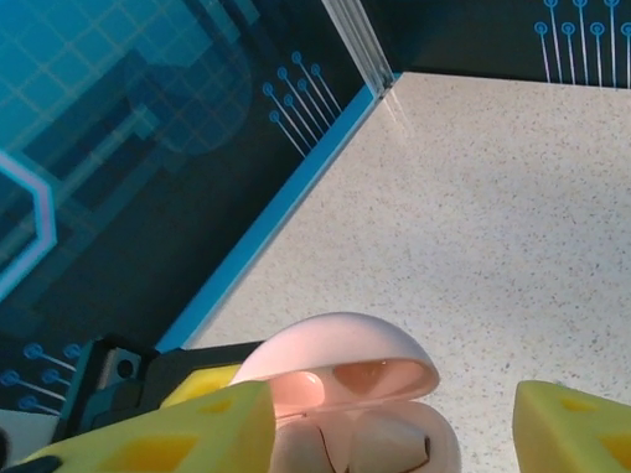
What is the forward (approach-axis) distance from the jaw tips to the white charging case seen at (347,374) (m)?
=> around 0.010 metres
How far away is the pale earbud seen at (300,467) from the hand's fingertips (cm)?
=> around 2.6 centimetres
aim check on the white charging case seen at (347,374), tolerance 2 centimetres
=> yes
